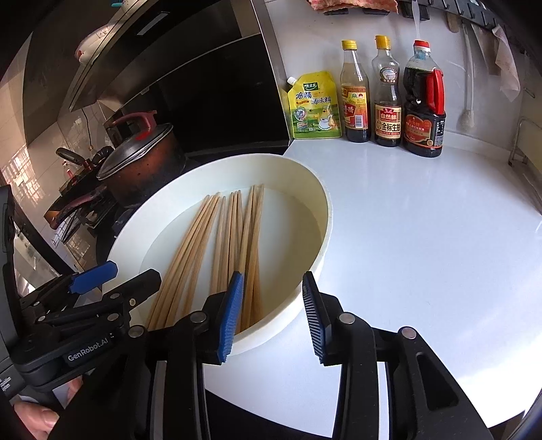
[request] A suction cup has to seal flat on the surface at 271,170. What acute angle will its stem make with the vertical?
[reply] Approximately 81°
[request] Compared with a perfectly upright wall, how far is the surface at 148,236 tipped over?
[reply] Approximately 9°
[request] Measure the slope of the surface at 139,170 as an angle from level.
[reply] Approximately 86°
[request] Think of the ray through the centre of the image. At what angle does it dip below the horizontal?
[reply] Approximately 41°
